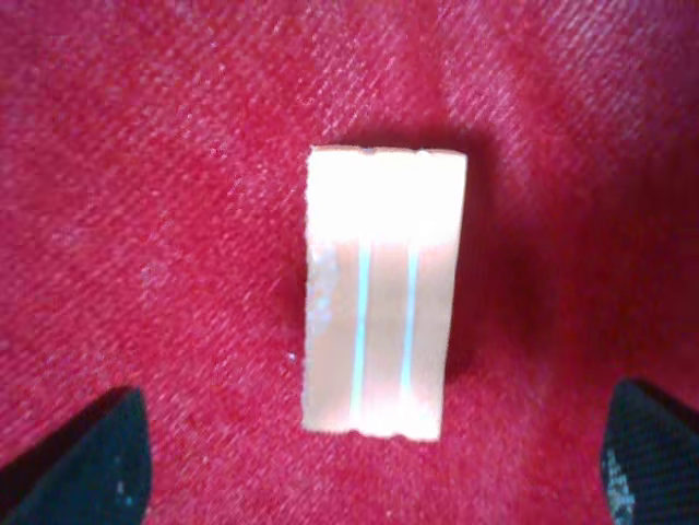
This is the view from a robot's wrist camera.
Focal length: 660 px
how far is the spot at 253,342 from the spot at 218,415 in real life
24 millimeters
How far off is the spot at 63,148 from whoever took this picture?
172 millimeters
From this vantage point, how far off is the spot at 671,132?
166 millimeters
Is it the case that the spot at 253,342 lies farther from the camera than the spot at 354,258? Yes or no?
Yes
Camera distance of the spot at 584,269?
175 millimeters
